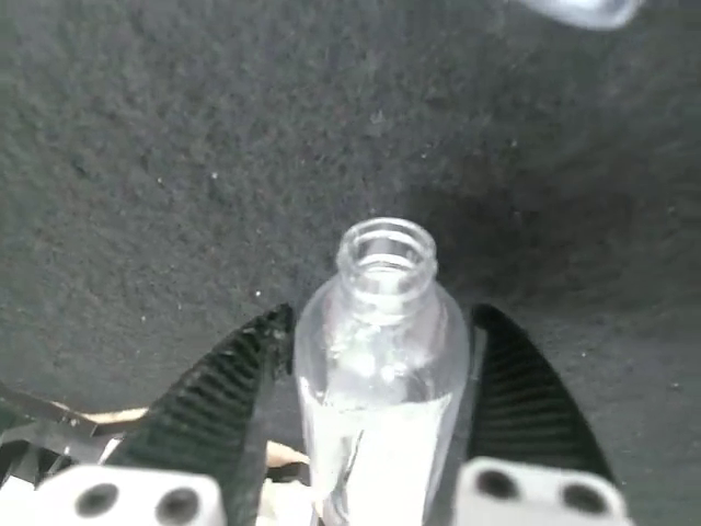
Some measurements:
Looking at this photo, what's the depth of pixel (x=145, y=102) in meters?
0.110 metres.
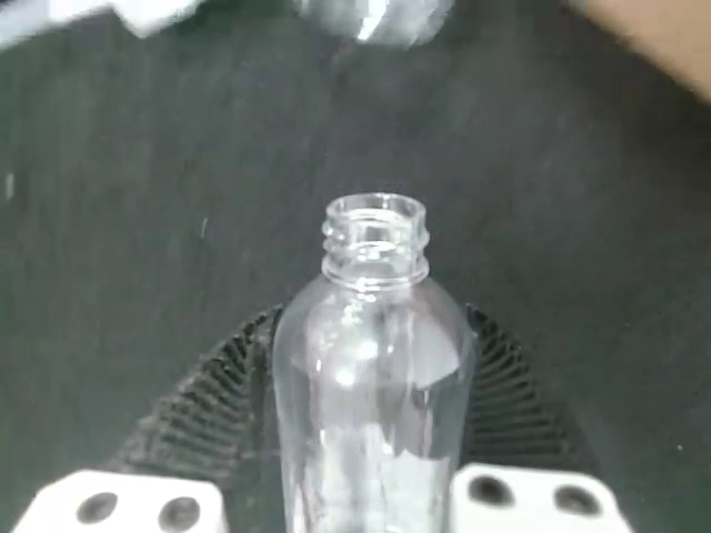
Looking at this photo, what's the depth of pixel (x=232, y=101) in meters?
0.147 metres.
